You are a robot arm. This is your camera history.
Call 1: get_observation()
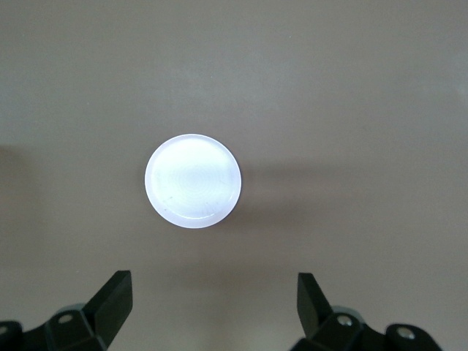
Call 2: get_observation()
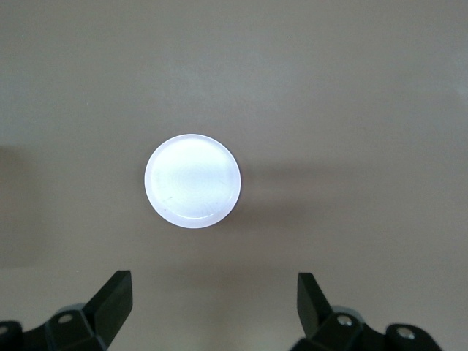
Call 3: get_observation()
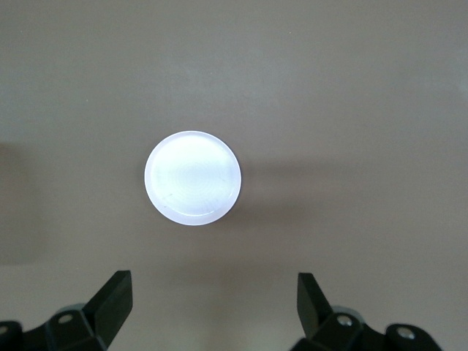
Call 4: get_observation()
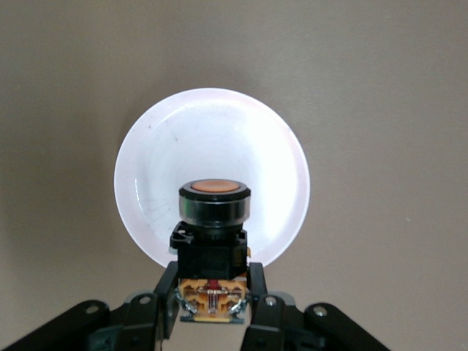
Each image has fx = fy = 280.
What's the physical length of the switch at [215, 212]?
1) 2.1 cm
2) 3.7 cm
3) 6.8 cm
3
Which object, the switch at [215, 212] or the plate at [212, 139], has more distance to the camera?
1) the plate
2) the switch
1
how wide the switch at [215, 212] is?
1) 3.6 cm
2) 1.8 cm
1
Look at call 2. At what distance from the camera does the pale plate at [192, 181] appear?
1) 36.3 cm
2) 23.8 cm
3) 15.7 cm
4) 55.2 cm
4
